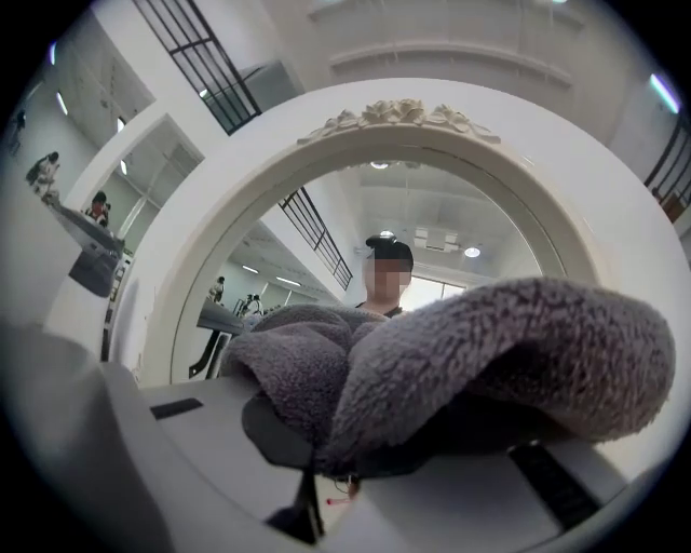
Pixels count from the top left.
1. Range to the spot at pixel 309,235 in m? Reply in plain English.
Somewhere near 3.92 m.
2. Give me the depth of the spot at pixel 354,164. I need it in m. Reply in plain English.
Maybe 0.27 m.
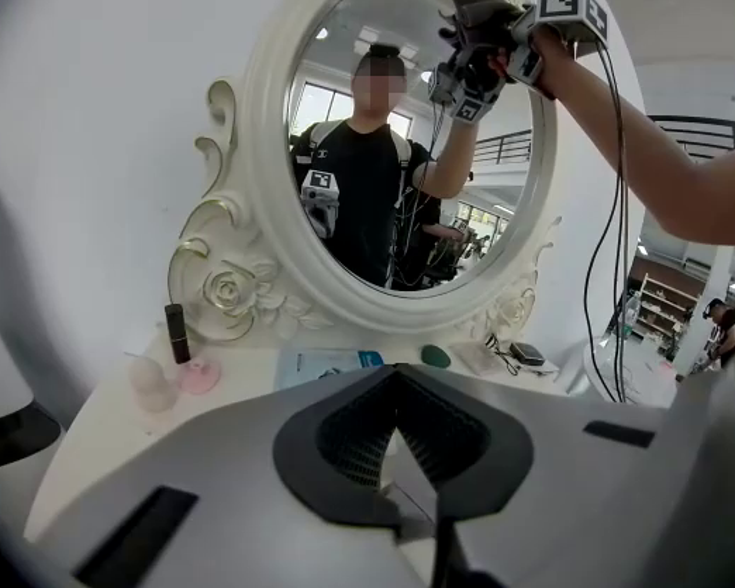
3. Range to the spot at pixel 503,275 in m? Reply in plain English.
Somewhere near 0.34 m.
4. Give me the depth of the spot at pixel 285,123. I need it in m. Reply in plain English.
Maybe 0.18 m.
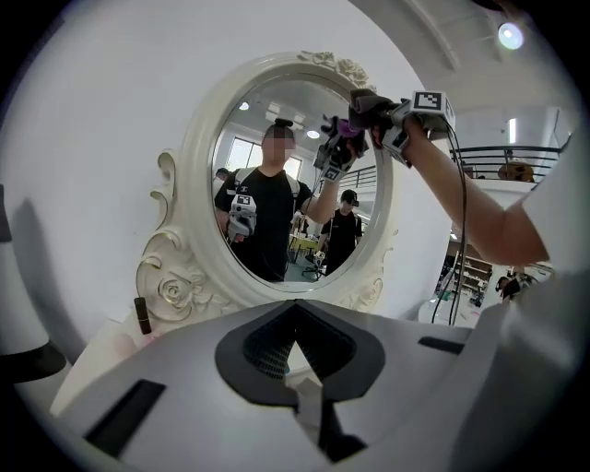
5. Range to the spot at pixel 194,194 in m? Reply in plain English.
Somewhere near 0.18 m.
6. Give me the depth of the spot at pixel 206,277. I need it in m. Reply in plain English.
Maybe 0.22 m.
